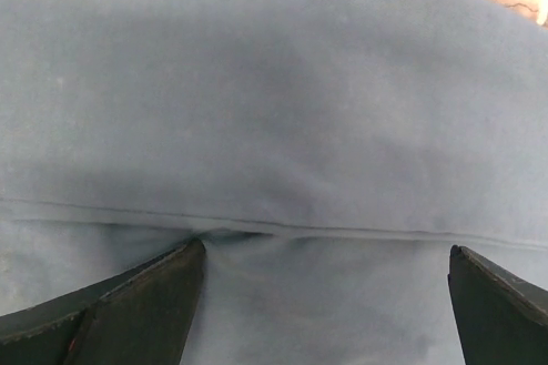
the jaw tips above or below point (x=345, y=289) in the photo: above
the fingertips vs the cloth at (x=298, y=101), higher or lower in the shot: lower
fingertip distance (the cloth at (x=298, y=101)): 6 centimeters
